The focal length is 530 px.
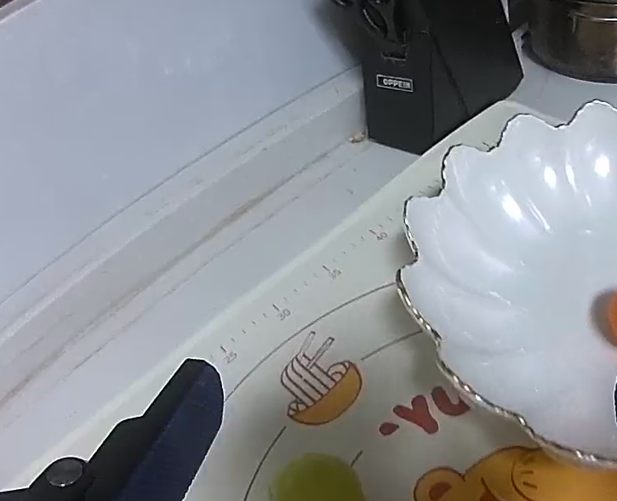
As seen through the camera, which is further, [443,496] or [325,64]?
[325,64]

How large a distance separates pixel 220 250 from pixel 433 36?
0.26 metres

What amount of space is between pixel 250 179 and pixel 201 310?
138 millimetres

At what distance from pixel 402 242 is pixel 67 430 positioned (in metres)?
0.30

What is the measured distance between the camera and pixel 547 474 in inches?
9.15

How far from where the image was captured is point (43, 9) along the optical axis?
0.32 m

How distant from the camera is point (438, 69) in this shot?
1.378 ft

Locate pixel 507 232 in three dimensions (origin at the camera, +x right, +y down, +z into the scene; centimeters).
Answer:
(13.6, -1.2, 34.0)

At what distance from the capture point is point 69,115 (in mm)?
366

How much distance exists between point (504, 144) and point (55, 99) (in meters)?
0.34

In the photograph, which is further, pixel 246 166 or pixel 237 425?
pixel 246 166

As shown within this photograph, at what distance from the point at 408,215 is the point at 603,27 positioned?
1.174 feet

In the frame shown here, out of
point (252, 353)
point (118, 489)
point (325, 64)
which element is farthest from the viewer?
point (325, 64)

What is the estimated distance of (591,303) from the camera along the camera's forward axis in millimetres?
291

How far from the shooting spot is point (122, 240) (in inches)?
16.77

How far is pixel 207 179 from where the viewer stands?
460 mm

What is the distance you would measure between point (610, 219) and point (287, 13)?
1.088ft

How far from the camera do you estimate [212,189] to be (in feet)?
1.51

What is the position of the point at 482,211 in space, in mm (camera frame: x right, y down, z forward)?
(117, -26, 339)

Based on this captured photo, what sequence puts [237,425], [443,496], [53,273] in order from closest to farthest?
[443,496], [237,425], [53,273]

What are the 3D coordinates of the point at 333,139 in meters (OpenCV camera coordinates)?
(0.023, -0.112, 0.522)

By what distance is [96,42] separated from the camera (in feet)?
1.17

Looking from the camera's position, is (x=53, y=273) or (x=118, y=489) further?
(x=53, y=273)
